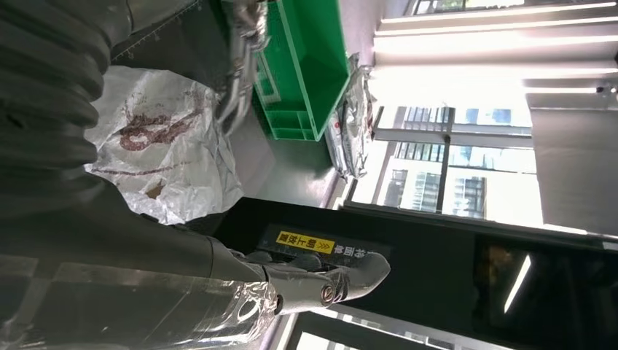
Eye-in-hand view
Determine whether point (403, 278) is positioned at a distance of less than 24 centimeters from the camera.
no

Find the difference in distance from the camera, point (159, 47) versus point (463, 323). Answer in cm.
5.8 centimeters

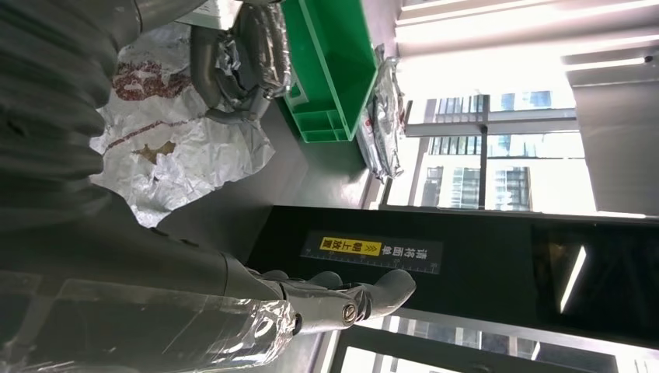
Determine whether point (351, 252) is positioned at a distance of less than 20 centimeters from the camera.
no

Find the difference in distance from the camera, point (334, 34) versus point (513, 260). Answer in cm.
43.7 centimeters

